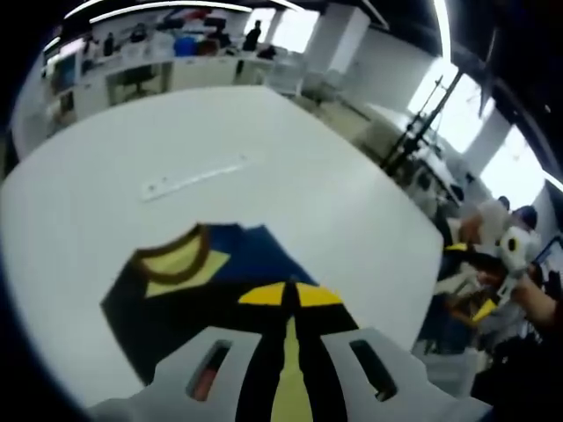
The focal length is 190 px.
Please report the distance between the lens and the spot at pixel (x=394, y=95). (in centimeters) About 338.8 cm
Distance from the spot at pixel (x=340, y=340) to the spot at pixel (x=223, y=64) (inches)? About 95.3 in
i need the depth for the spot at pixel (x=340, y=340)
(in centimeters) About 5.3 cm
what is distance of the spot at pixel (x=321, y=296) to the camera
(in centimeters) About 9.0 cm
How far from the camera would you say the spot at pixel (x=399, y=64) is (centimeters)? About 286.2 cm
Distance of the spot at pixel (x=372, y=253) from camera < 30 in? Yes
